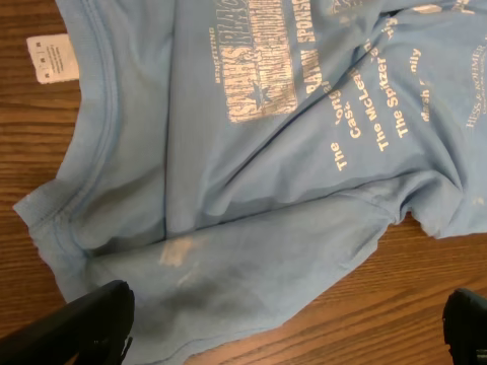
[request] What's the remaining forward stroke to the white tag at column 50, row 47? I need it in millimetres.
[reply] 137 mm.
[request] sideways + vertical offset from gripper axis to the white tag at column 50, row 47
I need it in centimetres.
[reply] Left: 14.2 cm, then up: 6.0 cm.
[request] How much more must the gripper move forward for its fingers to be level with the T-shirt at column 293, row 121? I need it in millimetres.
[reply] 166 mm.
